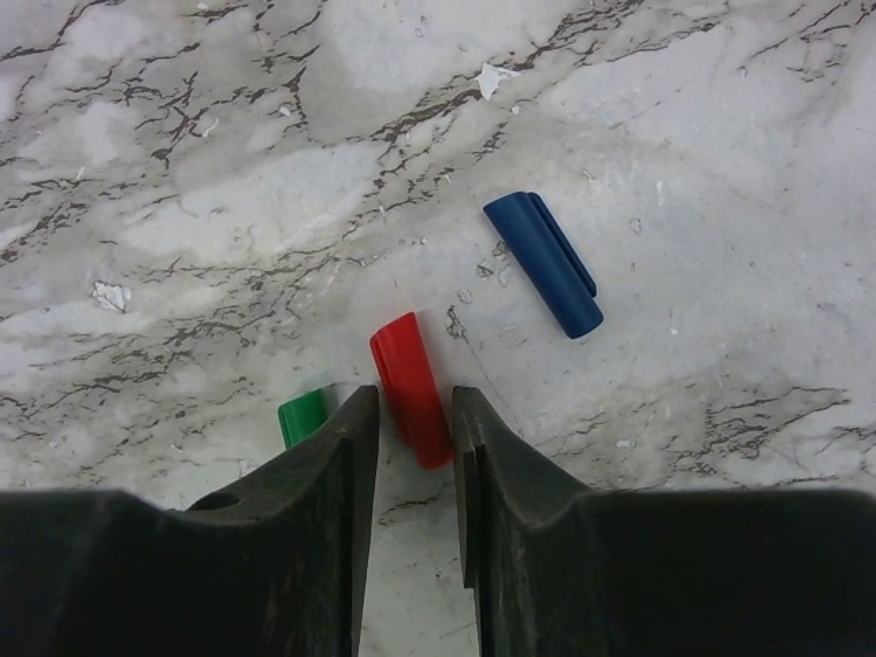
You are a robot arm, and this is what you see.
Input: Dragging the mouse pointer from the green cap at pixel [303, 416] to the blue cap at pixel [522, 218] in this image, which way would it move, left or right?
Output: right
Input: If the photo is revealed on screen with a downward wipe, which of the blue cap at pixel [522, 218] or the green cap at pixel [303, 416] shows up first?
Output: the blue cap
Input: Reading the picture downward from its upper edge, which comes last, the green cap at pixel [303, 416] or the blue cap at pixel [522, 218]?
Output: the green cap
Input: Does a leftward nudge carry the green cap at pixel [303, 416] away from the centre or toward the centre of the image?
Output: away from the centre
